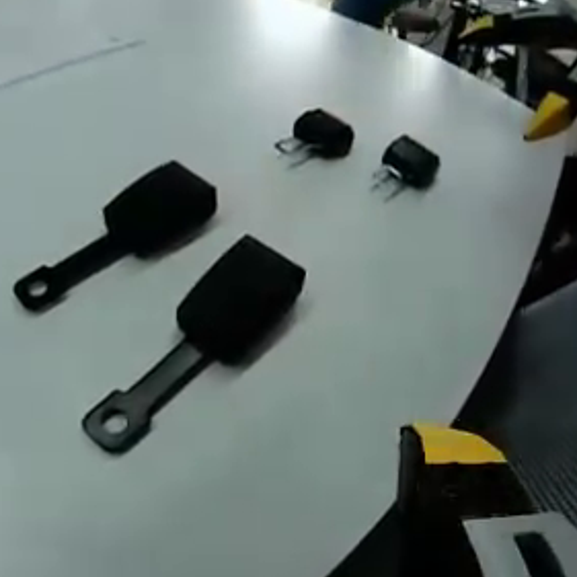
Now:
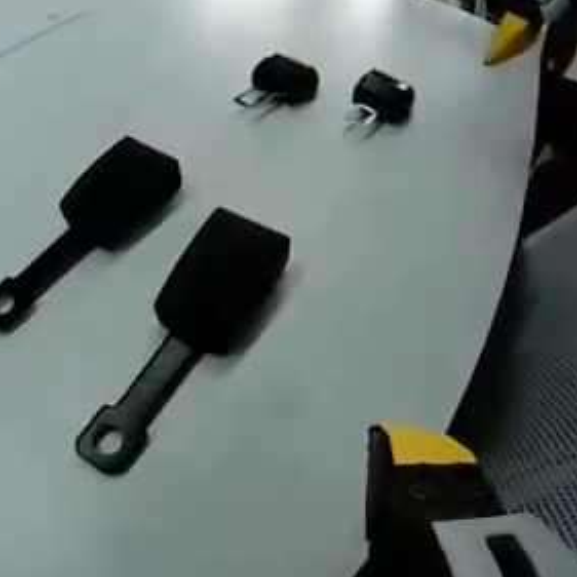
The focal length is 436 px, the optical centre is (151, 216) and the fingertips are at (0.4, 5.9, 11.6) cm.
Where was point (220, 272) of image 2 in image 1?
[239, 291]
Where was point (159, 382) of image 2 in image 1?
[169, 379]
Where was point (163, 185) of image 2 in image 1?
[199, 208]
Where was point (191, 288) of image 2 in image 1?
[211, 301]
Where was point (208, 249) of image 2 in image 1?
[231, 269]
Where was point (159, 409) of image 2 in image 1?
[166, 402]
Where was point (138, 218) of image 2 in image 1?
[173, 234]
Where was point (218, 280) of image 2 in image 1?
[236, 298]
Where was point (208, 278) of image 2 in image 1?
[227, 294]
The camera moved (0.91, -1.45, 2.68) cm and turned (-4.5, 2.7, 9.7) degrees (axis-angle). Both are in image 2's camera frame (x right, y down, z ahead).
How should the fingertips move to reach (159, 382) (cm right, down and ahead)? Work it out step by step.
Match in image 1: (169, 379)
Lens distortion: small
With the camera's turn undone = (169, 379) rotated by (4.5, -2.7, -9.7) degrees = (172, 337)
Disparity in y = 337 - 382 = -45 px
Pixels from centre = 337 - 216 = 121 px
Depth = (focal length · move down - pixels from centre · move ahead) / disparity = (436 · (-1.45) - 121 · 2.68) / (-45) = (-632.2 - 324.28) / (-45) = -956.48 / (-45) = 21.3 cm
Right of the camera ≈ 0.4 cm
Down from the camera ≈ 8.5 cm
From the fingertips = (right, down, depth) - fingertips = (0.4, 8.5, 21.3) - (0.4, 5.9, 11.6) = (0.0, 2.6, 9.7) cm
Would the fingertips close on that exact spot? no
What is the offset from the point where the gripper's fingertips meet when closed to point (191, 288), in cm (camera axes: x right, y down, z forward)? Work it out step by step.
Match in image 1: (211, 301)
Lens distortion: small
With the camera's turn undone = (211, 301) rotated by (4.5, -2.7, -9.7) degrees = (200, 256)
Disparity in y = 256 - 288 = -32 px
Pixels from centre = 256 - 216 = 40 px
Depth = (focal length · move down - pixels from centre · move ahead) / disparity = (436 · (-1.45) - 40 · 2.68) / (-32) = (-632.2 - 107.2) / (-32) = -739.4 / (-32) = 23.1 cm
Right of the camera = (x - centre x) · depth / focal length = (191 - 151) · 23.1 / 436 = 2.1 cm
Down from the camera = (y - centre y) · depth / focal length = (288 - 216) · 23.1 / 436 = 3.8 cm
From the fingertips = (right, down, depth) - fingertips = (2.1, 3.8, 23.1) - (0.4, 5.9, 11.6) = (1.7, -2.1, 11.5) cm
Would the fingertips close on that exact spot? no
